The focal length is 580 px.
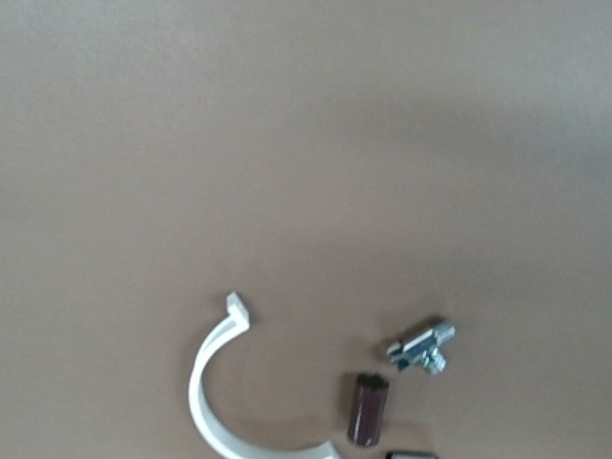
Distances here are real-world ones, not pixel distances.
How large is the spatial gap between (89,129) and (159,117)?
5.6 cm

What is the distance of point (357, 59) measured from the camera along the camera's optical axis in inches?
17.44

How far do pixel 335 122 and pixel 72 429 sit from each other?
1.205 feet

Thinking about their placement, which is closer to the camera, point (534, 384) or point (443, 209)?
point (443, 209)

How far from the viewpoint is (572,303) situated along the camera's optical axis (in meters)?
0.51

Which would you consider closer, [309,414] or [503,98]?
[503,98]

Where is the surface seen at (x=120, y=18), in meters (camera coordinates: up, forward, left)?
(0.152, 0.427, 0.134)

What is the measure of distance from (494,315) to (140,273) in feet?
1.00

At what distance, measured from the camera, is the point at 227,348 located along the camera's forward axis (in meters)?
0.51

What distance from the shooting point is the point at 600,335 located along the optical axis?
51.6cm

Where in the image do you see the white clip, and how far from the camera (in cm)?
(216, 434), 51.3 cm

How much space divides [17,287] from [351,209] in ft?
0.95

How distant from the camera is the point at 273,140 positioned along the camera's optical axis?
1.498ft

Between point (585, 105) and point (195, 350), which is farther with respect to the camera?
point (195, 350)

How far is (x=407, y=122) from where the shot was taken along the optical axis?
45.8 centimetres

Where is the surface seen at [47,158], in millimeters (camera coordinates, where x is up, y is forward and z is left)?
(56, 452, 203)

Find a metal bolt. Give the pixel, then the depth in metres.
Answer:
(423,350), 0.493 metres

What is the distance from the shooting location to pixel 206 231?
1.557ft

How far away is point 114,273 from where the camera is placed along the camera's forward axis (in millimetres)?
481
